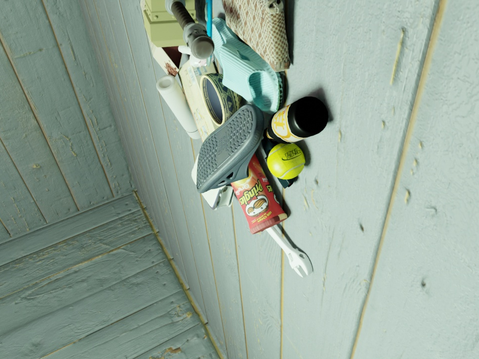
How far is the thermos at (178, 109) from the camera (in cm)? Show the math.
Opposite edges: (161, 77), (200, 138)
Actual span across the line of sight ≈ 19.2 cm
Apparent span = √((200 − 161)² + (138 − 77)²) = 72 px
Focal length ≈ 460 px
Distance from the camera = focal length × actual span / apparent span = 460 × 19.2 / 72 = 122.7 cm
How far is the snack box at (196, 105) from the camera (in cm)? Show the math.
Opposite edges: (190, 58), (213, 131)
Actual span across the line of sight ≈ 18.4 cm
Apparent span = √((213 − 190)² + (131 − 58)²) = 77 px
Distance from the camera = focal length × actual span / apparent span = 460 × 18.4 / 77 = 109.9 cm
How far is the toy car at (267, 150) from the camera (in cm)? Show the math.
Opposite edges: (264, 137), (291, 185)
Actual span across the line of sight ≈ 10.6 cm
Apparent span = √((291 − 264)² + (185 − 137)²) = 55 px
Distance from the camera = focal length × actual span / apparent span = 460 × 10.6 / 55 = 88.7 cm
